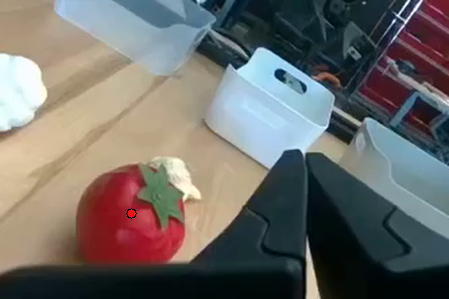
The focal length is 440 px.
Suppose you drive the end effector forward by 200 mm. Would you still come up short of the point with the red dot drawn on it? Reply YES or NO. NO
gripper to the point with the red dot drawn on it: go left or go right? left
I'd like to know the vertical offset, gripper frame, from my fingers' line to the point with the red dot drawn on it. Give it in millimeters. 100 mm down
